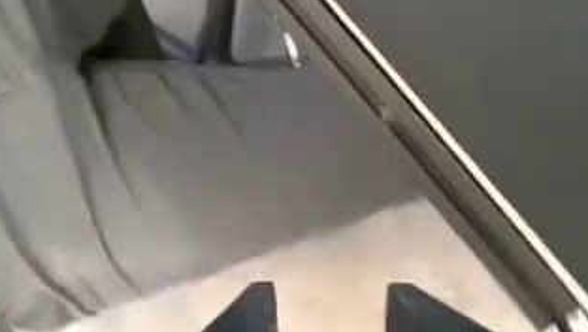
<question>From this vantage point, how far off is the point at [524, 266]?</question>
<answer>26.0 centimetres</answer>
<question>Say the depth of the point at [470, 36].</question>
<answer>24.7 centimetres</answer>
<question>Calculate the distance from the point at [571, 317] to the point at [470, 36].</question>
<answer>12.5 centimetres</answer>
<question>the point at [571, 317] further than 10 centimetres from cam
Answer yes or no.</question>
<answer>yes</answer>
